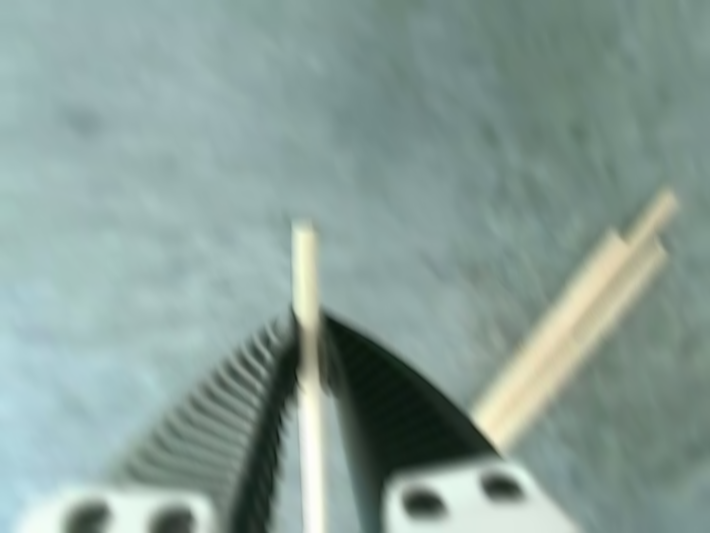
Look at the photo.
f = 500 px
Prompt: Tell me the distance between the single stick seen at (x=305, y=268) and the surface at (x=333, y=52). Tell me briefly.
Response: roughly 93 millimetres

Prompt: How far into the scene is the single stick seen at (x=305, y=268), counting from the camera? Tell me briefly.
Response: Approximately 135 millimetres.

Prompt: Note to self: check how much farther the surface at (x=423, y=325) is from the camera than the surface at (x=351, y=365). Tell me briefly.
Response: 91 millimetres behind.

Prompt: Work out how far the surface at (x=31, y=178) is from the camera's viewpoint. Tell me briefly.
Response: Depth: 206 millimetres.

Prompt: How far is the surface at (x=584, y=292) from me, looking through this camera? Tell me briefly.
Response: The surface at (x=584, y=292) sits about 196 millimetres away.

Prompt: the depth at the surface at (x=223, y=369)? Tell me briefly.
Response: Maybe 105 millimetres.

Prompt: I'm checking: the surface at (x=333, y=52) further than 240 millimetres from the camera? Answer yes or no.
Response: No

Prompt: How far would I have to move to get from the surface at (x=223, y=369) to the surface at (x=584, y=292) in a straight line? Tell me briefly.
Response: Close to 148 millimetres.

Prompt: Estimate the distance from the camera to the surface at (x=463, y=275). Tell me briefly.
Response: Approximately 198 millimetres.

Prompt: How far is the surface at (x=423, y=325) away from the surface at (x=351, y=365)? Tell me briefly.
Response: They're about 96 millimetres apart.

